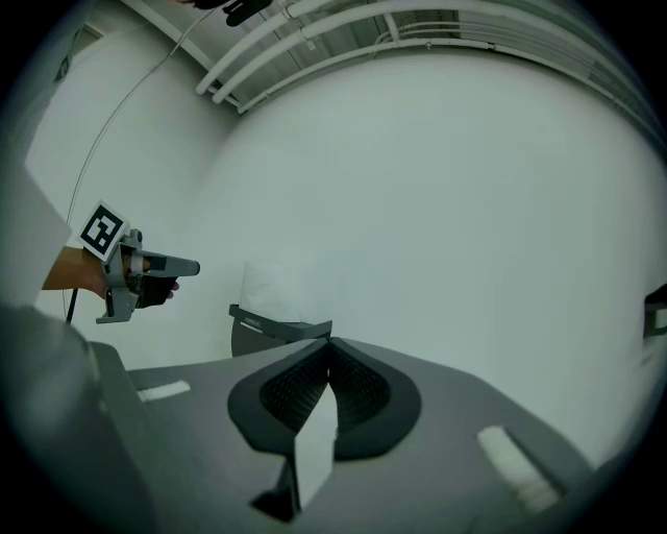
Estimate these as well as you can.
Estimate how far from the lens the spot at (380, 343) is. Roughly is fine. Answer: About 11 in.
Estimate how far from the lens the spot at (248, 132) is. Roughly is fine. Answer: About 31 in.
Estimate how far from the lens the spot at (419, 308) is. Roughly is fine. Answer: About 10 in.
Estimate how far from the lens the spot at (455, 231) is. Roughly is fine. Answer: About 10 in.
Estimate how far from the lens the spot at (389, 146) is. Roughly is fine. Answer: About 13 in.
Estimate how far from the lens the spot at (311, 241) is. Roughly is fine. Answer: About 15 in.
